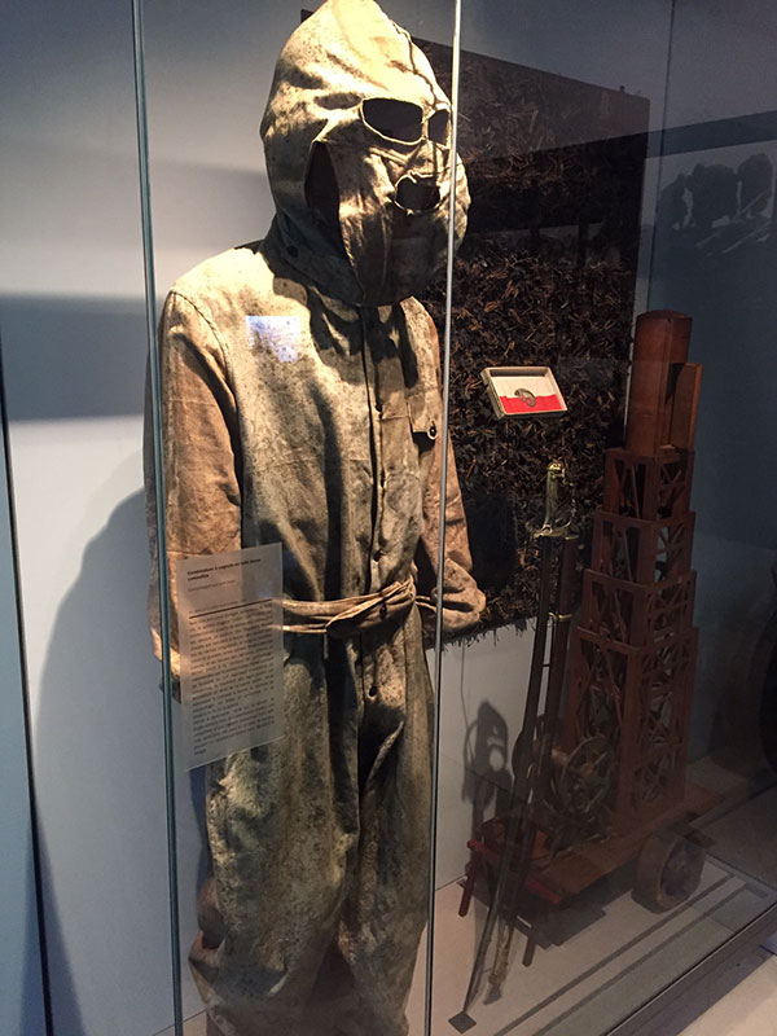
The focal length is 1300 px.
The real-world width of the information label card is close to 14 cm.
The length of the wooden derrick model is about 102 cm.
A ruler laid along the information label card would read about 27 cm.
The straight-line distance between the sword @ <529, 721> and the suit sleeve @ <191, 455> is 107 cm.
The direct distance between the wooden derrick model @ <641, 587> and the information label card @ <231, 650> works out to 107 cm.
